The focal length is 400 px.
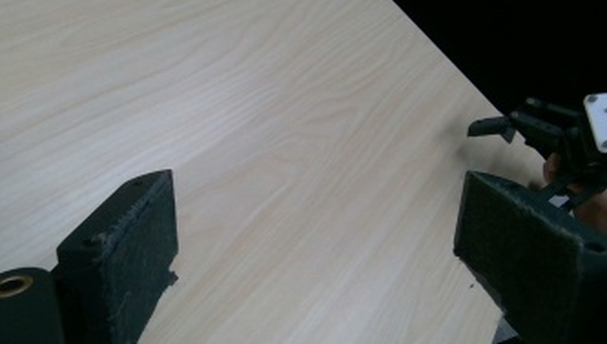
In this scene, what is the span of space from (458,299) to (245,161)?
0.755ft

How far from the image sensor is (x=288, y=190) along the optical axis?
32.9 centimetres

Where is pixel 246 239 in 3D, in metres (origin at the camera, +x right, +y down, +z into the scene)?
(-0.042, 0.050, 0.291)

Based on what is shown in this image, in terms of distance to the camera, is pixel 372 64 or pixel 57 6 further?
pixel 372 64

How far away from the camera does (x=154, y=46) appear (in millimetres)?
326

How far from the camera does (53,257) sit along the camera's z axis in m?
0.225

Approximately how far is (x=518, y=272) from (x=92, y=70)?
0.306 metres

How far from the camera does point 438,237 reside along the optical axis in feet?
1.274

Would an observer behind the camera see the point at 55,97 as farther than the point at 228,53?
No

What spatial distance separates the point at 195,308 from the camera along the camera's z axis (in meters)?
0.252

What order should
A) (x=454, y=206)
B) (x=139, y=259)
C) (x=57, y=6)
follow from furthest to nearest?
(x=454, y=206) → (x=57, y=6) → (x=139, y=259)

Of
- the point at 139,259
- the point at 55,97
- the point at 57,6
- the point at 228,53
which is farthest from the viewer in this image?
the point at 228,53

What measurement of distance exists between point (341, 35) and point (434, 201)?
0.701 ft

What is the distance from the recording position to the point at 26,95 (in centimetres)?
25.8

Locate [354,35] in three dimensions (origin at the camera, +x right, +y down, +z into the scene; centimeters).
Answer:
(6.0, -16.2, 47.1)

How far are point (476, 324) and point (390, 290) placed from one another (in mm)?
96

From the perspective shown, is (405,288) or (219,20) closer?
(405,288)

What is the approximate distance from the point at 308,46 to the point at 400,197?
18.5 cm

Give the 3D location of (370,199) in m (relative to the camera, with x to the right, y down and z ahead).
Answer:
(0.062, 0.025, 0.369)

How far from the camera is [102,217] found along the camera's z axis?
0.072 m

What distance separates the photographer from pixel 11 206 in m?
0.227

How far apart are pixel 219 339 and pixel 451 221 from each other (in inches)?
10.34

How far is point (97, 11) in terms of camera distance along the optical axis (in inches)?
12.35
